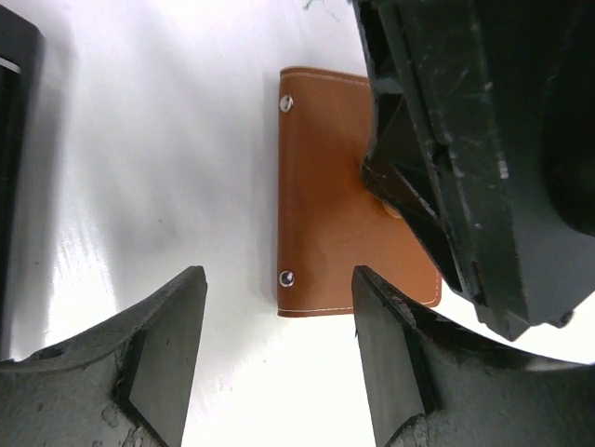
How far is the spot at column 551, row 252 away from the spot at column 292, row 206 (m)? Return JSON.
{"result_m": 0.104}

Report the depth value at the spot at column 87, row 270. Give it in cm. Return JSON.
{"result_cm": 15.0}

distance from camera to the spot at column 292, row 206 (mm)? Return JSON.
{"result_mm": 165}

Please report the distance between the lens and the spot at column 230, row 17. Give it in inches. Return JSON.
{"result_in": 6.8}

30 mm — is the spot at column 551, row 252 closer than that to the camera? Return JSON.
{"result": false}

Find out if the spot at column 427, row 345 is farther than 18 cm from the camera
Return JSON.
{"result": false}

